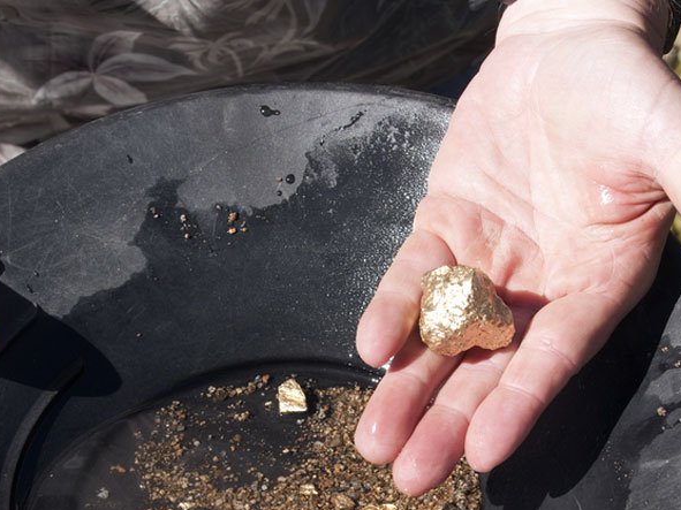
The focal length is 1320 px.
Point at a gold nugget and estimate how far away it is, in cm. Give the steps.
Position in the image: (462, 312)
Edge pixels: (422, 282), (509, 343)
Size in the image = sqrt((509 - 422)**2 + (343 - 282)**2) = 106 px
Real size ~ 4.0 cm
Depth = focal length * real size / size in the image = 1320 * 4.0 / 106 = 49.8 cm
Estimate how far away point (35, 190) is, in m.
0.556
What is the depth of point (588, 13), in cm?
54.2
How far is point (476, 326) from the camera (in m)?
0.490
